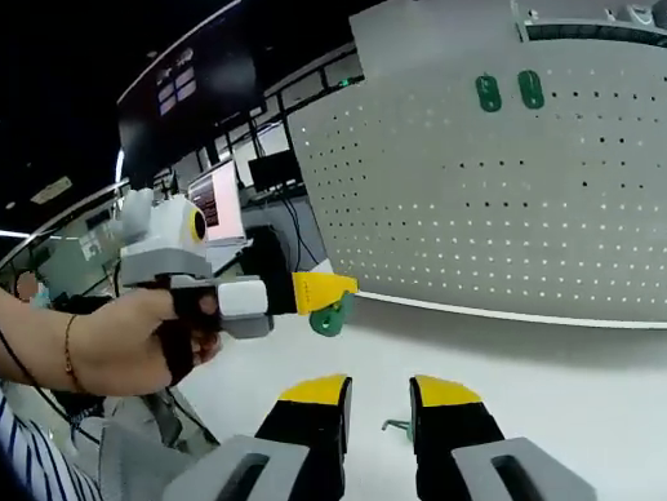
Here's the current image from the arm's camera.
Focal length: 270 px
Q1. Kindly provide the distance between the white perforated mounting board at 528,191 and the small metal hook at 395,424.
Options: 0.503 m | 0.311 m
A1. 0.311 m

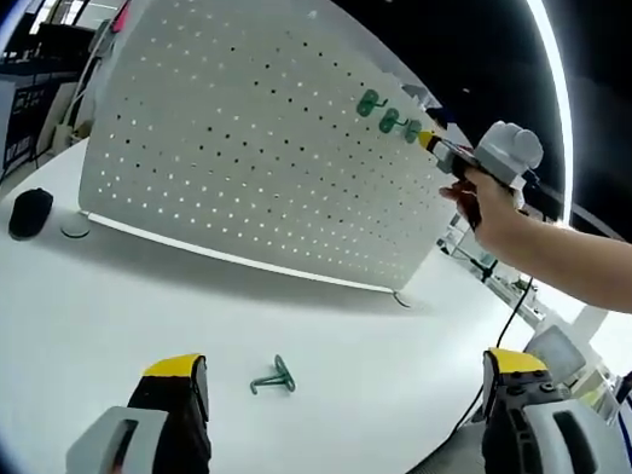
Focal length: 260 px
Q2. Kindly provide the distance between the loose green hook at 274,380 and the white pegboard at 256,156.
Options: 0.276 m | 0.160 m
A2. 0.276 m

